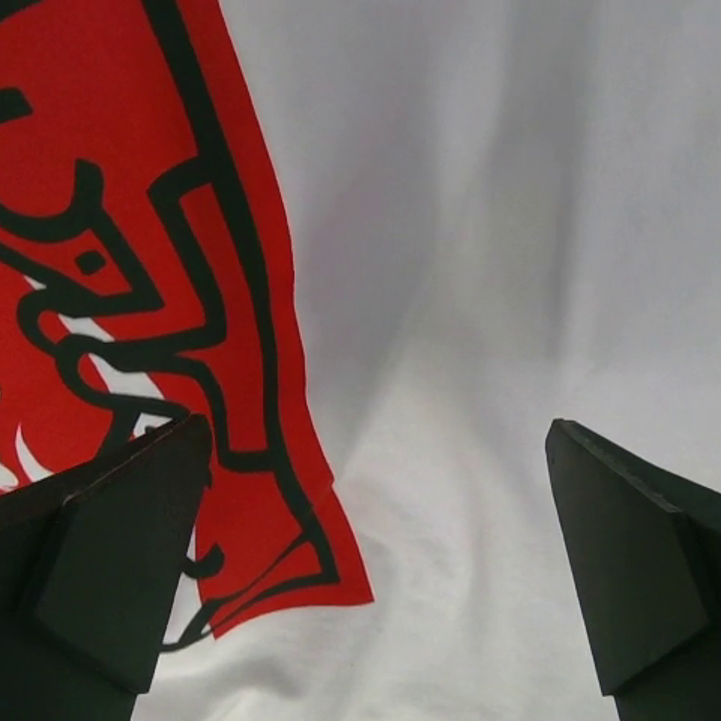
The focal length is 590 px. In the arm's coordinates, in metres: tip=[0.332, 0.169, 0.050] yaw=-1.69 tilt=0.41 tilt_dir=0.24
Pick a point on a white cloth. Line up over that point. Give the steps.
White cloth: pixel (571, 209)
Spot straight below the gripper: (393, 366)
Gap right in the image ≈ 0.044 m
Gap up in the image ≈ 0.050 m
Image right, in the arm's axes = (cos(yaw), sin(yaw)) = (cos(-1.69), sin(-1.69)) = (-0.119, -0.993)
Image up, in the arm's axes = (-sin(yaw), cos(yaw)) = (0.993, -0.119)
Move = gap right * image right + gap up * image up = 0.044 * (-0.119, -0.993) + 0.050 * (0.993, -0.119) = (0.044, -0.050) m
New position = tip + move = (0.332, 0.169) + (0.044, -0.050) = (0.376, 0.119) m
Distance to move = sqrt(0.044^2 + (-0.050)^2) = 0.067 m
Lined up already (within 0.02 m)? 0.067 >= 0.02, so no
